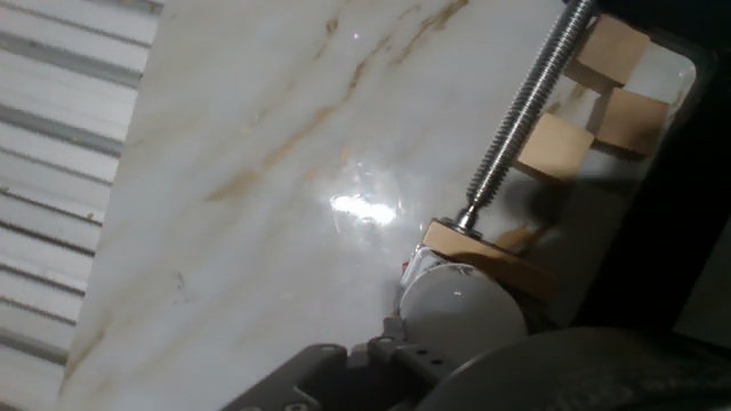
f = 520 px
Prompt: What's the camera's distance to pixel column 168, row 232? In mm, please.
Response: 327 millimeters

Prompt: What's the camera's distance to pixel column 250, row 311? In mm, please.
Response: 322 millimeters

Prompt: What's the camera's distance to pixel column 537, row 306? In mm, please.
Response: 297 millimeters

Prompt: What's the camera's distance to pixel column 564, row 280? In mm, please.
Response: 302 millimeters

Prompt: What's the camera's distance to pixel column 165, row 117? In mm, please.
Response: 327 millimeters

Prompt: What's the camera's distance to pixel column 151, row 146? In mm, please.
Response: 328 millimeters

